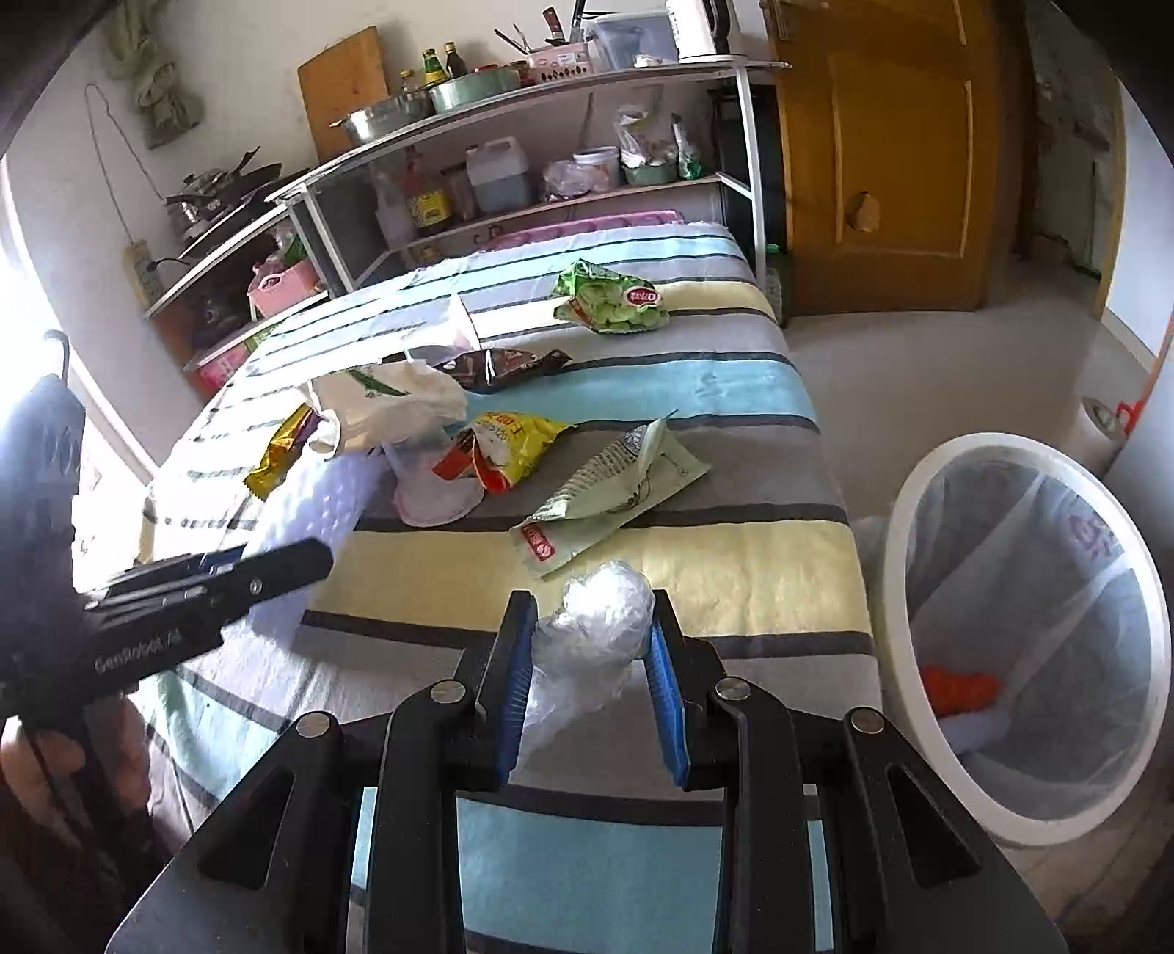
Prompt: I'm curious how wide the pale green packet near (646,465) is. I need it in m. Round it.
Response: 0.03

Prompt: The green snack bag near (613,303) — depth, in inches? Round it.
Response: 9

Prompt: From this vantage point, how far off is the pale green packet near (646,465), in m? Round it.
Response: 0.17

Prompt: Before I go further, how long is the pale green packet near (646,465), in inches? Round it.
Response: 3

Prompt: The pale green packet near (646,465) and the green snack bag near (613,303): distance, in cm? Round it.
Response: 12

